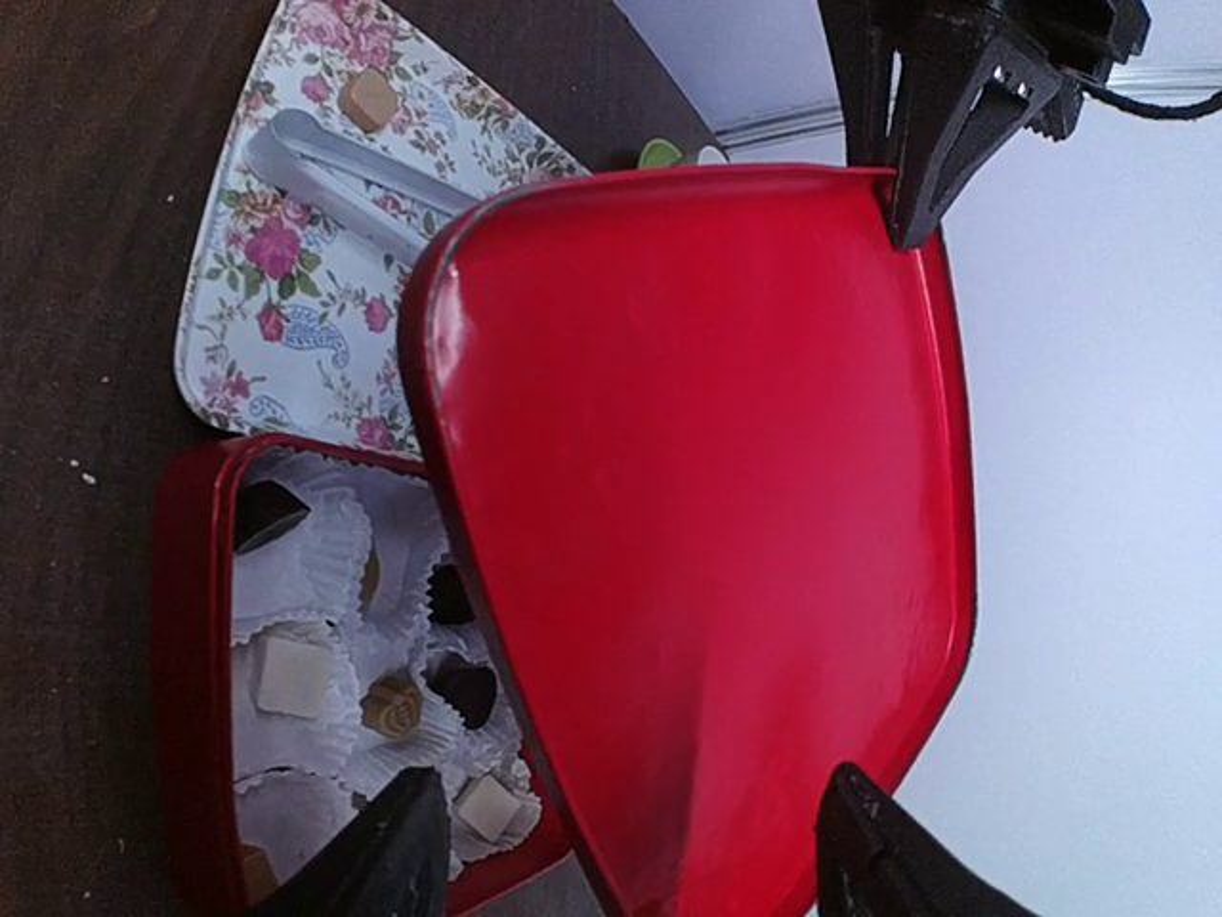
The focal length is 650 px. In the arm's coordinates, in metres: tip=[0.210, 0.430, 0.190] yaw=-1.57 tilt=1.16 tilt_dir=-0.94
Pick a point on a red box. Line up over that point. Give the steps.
Red box: at (191, 631)
Going straight down, the gripper lands at: (587, 793)
Offset right in the picture ≈ -0.008 m
Offset up in the picture ≈ 0.016 m
Picture right, in the arm's axes = (cos(yaw), sin(yaw)) = (cos(-1.57), sin(-1.57)) = (0.001, -1.000)
Picture up, in the arm's axes = (-sin(yaw), cos(yaw)) = (1.000, 0.001)
Move = offset right × picture right + offset up × picture up = -0.008 × (0.001, -1.000) + 0.016 × (1.000, 0.001) = (0.016, 0.008) m
Target = tip + move = (0.210, 0.430) + (0.016, 0.008) = (0.226, 0.438) m
Length of the move = √(0.016² + 0.008²) = 0.018 m
Already lined up (within 0.02 m)? 0.018 < 0.02, so yes
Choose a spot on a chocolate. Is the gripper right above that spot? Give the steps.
Chocolate: at (392, 707)
Going straight down, the gripper lands at: (587, 793)
Offset right in the picture ≈ 0.091 m, after correcting for the viewing angle (in raw pixels, the point is left of the landing spot)
Offset up in the picture ≈ -0.024 m, after correcting for the viewing angle (in raw pixels, the point is above the landing spot)
Picture right, in the arm's axes = (cos(yaw), sin(yaw)) = (cos(-1.57), sin(-1.57)) = (0.001, -1.000)
Picture up, in the arm's axes = (-sin(yaw), cos(yaw)) = (1.000, 0.001)
Move = offset right × picture right + offset up × picture up = 0.091 × (0.001, -1.000) + (-0.024) × (1.000, 0.001) = (-0.024, -0.091) m
Target = tip + move = (0.210, 0.430) + (-0.024, -0.091) = (0.186, 0.339) m
Length of the move = √((-0.024)² + (-0.091)²) = 0.094 m
Lined up (within 0.02 m)? 0.094 ≥ 0.02, so no
